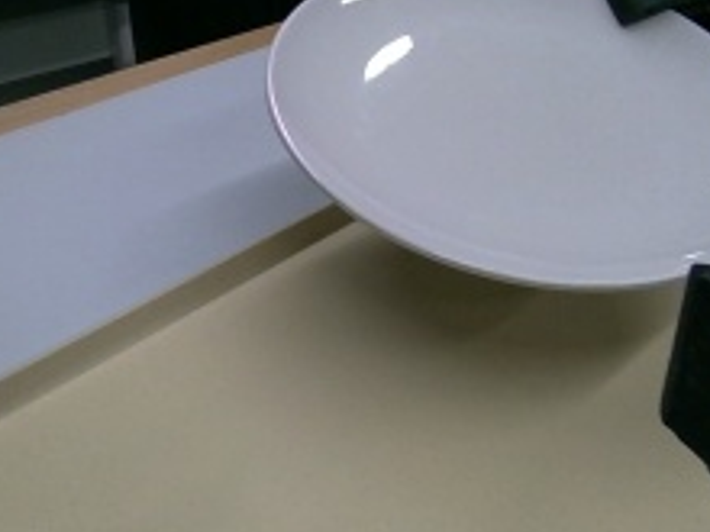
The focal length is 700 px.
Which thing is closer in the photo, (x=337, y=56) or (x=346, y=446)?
(x=346, y=446)

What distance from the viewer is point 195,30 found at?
1847 millimetres

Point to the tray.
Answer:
(405, 491)

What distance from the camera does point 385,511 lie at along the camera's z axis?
22.6cm

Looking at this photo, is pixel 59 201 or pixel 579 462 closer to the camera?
pixel 579 462

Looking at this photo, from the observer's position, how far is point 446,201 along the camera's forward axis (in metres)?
0.28

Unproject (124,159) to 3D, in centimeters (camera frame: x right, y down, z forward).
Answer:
(-14.4, -6.7, 42.0)

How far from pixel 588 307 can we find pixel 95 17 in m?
1.84

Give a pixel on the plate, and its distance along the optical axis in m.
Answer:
(534,117), 0.319 m

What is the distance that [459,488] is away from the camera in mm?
237

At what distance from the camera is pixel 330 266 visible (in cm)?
33.4

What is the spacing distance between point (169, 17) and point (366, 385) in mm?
1894

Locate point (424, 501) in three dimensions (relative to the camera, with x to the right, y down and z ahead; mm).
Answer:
(21, 75, 231)

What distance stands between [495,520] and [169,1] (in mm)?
1945

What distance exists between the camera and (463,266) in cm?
23.8

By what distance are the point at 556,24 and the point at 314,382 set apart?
0.685 ft

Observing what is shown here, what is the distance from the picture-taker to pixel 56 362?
25.7 cm

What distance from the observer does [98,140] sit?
1.450 ft

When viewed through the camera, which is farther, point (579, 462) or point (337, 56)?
point (337, 56)
